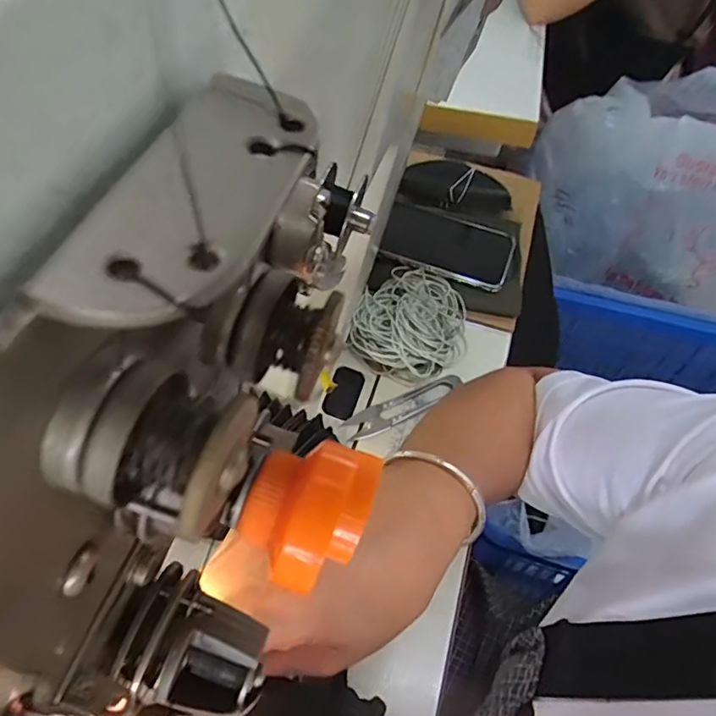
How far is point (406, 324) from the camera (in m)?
0.53
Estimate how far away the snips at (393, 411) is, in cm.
51.5
